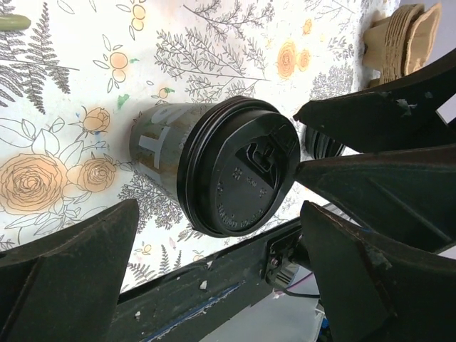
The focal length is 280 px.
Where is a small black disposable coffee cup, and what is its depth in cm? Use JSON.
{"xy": [224, 159], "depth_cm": 14.0}
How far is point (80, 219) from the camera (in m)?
0.205
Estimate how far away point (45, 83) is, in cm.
16.4
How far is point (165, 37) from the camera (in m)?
0.212
